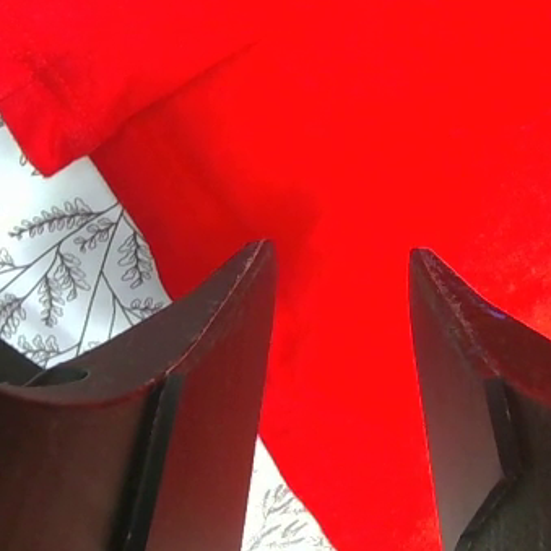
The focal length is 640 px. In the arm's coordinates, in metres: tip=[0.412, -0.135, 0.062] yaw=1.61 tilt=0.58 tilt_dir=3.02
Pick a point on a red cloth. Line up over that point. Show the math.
Red cloth: at (543, 34)
Spot straight below the gripper: (326, 201)
Error right in the image ≈ 0.061 m
Error up in the image ≈ 0.049 m
Image right, in the arm's axes = (cos(yaw), sin(yaw)) = (cos(1.61), sin(1.61)) = (-0.039, 0.999)
Image up, in the arm's axes = (-sin(yaw), cos(yaw)) = (-0.999, -0.039)
Move = error right × image right + error up × image up = 0.061 × (-0.039, 0.999) + 0.049 × (-0.999, -0.039) = (-0.051, 0.059) m
Goal = tip + move = (0.412, -0.135) + (-0.051, 0.059) = (0.361, -0.076) m
Length of the move = √((-0.051)² + 0.059²) = 0.078 m
Lined up already (within 0.02 m)? 0.078 ≥ 0.02, so no
